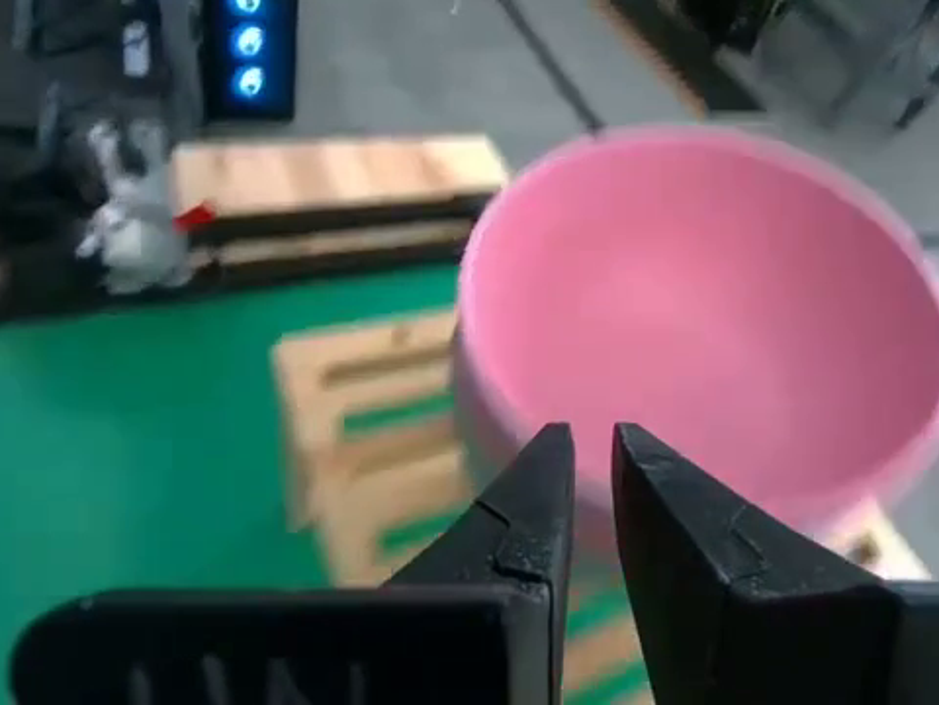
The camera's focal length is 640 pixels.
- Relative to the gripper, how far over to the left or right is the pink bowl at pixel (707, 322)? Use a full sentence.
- Lining my fingers up with the pink bowl at pixel (707, 322) takes a sideways move of 4.5 cm right.
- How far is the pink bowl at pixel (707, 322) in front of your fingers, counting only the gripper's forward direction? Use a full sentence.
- Moving straight along its axis, the tool tip reaches the level of the pink bowl at pixel (707, 322) after 11.1 cm.
